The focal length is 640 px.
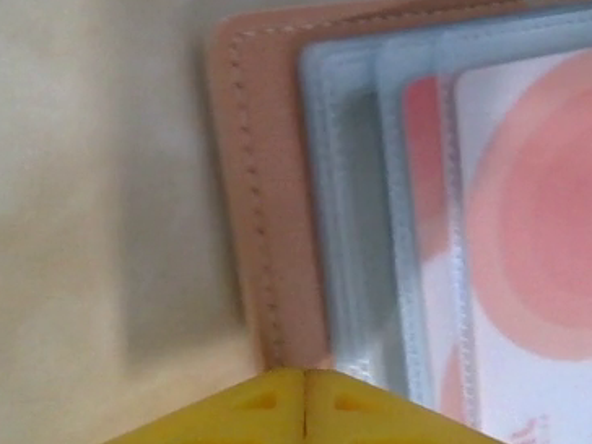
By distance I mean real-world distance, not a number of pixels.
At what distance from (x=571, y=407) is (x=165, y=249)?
75mm

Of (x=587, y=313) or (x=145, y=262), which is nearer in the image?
(x=145, y=262)

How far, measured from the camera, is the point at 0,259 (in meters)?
0.080

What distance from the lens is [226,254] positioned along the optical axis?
0.315 feet

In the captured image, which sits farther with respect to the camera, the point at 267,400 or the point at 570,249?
the point at 570,249

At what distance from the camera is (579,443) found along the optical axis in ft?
0.380

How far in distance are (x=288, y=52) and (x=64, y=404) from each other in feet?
0.185

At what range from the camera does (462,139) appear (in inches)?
3.76

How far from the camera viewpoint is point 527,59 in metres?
0.097

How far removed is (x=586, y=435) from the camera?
116 millimetres

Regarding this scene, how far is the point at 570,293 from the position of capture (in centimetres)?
10.8

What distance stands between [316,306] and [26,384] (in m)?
0.040

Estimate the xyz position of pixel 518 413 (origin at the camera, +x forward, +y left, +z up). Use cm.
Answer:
(11.0, -3.7, -3.2)

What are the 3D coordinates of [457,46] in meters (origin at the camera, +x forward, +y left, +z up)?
(0.093, -0.024, 0.026)

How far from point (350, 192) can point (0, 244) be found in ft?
0.153

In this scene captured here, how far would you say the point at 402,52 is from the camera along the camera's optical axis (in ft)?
0.296

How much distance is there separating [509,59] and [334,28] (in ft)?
0.091

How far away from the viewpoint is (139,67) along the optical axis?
8.5cm

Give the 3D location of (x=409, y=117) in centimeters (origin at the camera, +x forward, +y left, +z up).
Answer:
(9.2, -1.6, 1.5)

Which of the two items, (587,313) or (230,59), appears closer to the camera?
(230,59)

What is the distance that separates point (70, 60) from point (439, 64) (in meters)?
0.051
